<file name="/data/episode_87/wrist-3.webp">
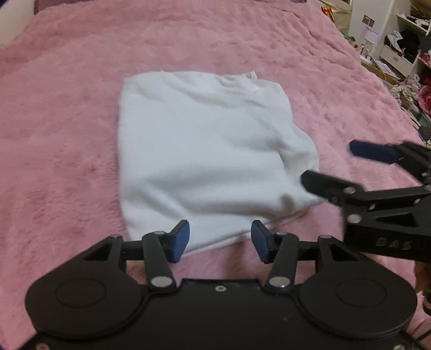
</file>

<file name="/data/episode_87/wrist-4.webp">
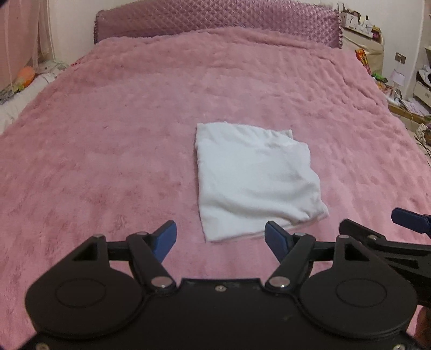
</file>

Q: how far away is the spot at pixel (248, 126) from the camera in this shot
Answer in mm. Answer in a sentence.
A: The spot at pixel (248, 126) sits about 496 millimeters away.
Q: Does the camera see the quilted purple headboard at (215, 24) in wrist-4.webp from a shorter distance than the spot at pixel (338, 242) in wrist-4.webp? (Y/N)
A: N
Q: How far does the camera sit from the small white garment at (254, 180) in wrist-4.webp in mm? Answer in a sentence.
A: It's about 374 millimeters away.
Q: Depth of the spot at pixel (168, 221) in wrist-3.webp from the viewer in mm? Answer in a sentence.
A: It's 173 millimeters away.
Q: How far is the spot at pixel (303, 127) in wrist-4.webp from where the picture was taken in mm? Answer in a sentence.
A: I'd say 538 millimeters.
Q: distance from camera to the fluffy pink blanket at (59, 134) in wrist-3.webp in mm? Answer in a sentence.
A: The fluffy pink blanket at (59, 134) in wrist-3.webp sits about 229 millimeters away.
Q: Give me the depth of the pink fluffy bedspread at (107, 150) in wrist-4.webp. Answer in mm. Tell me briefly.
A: Estimated at 432 millimeters.
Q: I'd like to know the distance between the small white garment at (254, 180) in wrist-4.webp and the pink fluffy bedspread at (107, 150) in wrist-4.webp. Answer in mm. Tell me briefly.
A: Roughly 351 millimeters in a straight line.
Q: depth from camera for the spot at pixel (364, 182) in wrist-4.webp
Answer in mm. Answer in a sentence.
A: That's 376 millimeters.
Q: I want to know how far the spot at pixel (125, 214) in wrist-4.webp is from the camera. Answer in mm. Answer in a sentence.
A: It's roughly 310 millimeters from the lens.
